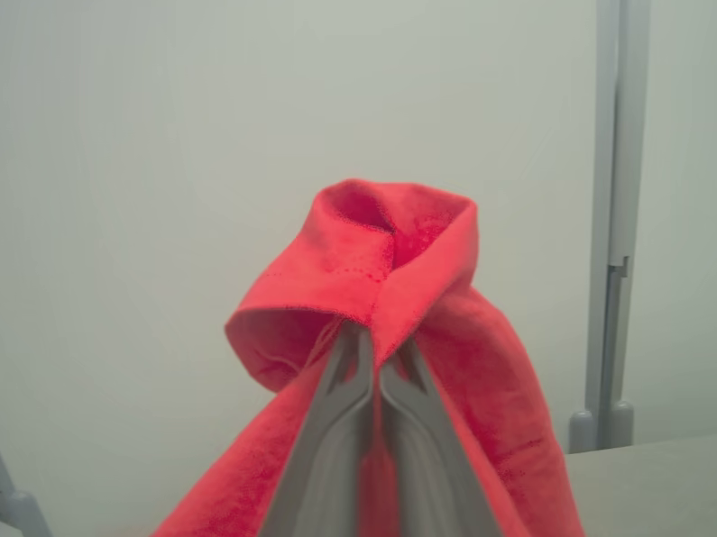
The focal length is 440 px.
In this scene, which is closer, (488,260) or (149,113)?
(149,113)

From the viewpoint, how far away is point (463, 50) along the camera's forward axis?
0.59m

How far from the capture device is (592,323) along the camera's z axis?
0.69 metres

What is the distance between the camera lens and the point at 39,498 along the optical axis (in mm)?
729

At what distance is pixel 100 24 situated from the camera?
568 mm

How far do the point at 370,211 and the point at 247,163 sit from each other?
0.53m

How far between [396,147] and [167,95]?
0.30 metres

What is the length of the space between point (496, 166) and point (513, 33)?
0.556 ft

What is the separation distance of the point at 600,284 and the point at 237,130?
58.3 cm

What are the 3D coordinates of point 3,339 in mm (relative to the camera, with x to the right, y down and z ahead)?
(-521, 104, 655)

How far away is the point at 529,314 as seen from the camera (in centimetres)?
68.2

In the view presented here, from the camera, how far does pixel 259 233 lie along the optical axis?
0.64 m

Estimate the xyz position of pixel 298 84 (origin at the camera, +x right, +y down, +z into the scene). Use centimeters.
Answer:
(-7.9, -23.9, 59.5)

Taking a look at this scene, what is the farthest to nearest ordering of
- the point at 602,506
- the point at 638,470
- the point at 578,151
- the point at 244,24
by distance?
the point at 578,151, the point at 244,24, the point at 638,470, the point at 602,506

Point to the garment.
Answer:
(382, 257)

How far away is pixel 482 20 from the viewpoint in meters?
0.58

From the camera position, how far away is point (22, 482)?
28.39 inches

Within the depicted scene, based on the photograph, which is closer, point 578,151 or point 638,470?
point 638,470
